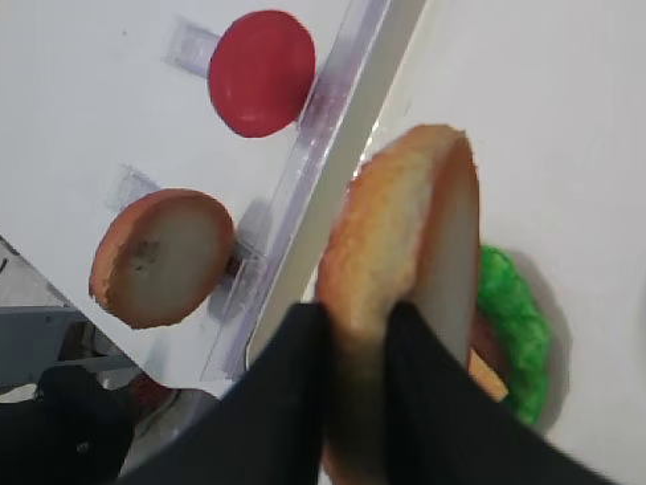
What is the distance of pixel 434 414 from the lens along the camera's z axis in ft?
0.263

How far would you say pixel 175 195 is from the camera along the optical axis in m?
0.402

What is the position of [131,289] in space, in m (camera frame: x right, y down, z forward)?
(-0.115, 0.028, 0.399)

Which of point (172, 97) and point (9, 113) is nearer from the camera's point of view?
point (172, 97)

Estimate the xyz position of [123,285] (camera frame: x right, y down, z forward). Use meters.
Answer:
(-0.118, 0.025, 0.394)

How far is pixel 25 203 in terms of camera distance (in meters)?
0.616

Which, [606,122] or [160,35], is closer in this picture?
[606,122]

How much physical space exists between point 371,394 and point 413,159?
0.149 ft

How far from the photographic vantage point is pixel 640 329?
309 millimetres

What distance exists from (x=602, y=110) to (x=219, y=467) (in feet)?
1.021

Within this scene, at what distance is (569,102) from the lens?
1.095 ft

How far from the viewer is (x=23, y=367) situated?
41.10 inches

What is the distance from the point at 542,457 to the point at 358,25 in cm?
37.9

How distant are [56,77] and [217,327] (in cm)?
30.2

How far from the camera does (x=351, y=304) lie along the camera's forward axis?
0.111m

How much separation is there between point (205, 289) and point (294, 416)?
14.77 inches

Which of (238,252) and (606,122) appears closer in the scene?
(606,122)

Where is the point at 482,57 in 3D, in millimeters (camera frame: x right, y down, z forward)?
(92, -106, 363)

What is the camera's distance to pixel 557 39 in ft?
1.114

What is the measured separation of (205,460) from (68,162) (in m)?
0.563

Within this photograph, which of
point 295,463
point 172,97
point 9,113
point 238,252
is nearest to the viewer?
point 295,463

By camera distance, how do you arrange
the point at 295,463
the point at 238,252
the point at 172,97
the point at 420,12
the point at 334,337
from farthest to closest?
1. the point at 172,97
2. the point at 238,252
3. the point at 420,12
4. the point at 334,337
5. the point at 295,463

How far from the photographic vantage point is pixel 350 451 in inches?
4.47
